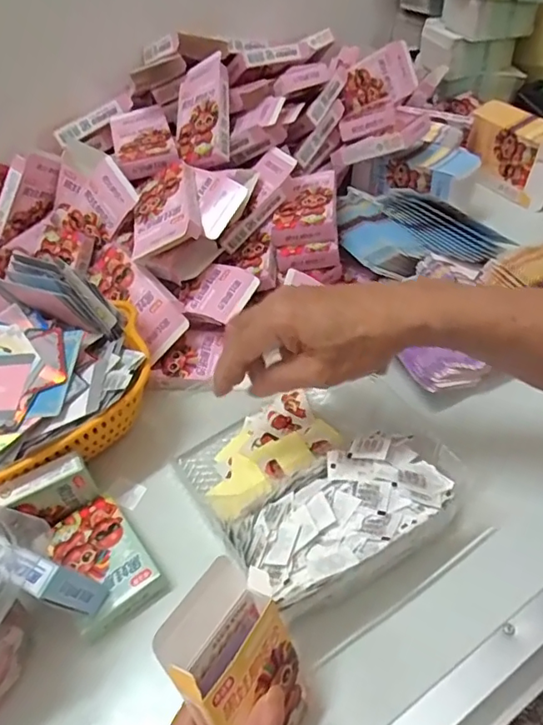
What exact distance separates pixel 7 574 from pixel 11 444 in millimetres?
112

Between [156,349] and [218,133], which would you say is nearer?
[156,349]

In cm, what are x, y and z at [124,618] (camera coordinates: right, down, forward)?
(-10.8, 18.9, 39.6)

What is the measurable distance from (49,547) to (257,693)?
0.209 m

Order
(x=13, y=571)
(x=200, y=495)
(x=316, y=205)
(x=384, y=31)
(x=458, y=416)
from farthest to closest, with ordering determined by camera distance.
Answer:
1. (x=384, y=31)
2. (x=316, y=205)
3. (x=458, y=416)
4. (x=200, y=495)
5. (x=13, y=571)

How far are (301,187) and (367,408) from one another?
0.871 ft

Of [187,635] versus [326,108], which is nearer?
[187,635]

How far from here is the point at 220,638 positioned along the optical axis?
0.303m

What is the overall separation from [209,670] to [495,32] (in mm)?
929

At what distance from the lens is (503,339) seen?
0.335 m

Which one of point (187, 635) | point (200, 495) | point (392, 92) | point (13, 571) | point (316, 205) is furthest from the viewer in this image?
point (392, 92)

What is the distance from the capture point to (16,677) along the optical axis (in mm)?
365

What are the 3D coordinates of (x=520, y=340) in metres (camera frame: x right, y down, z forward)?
(0.154, -0.014, 0.332)

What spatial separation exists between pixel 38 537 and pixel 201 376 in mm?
199

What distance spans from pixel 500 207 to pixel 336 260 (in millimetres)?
311

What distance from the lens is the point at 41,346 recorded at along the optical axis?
45.7 cm

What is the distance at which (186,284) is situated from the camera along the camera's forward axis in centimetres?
55.9

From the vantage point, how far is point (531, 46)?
88.9cm

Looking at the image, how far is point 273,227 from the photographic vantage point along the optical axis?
1.901ft

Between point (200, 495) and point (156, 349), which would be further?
point (156, 349)

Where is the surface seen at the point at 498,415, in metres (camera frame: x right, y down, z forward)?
(0.210, 0.049, 0.498)

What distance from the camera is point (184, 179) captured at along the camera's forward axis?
21.75 inches

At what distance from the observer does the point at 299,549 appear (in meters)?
0.369
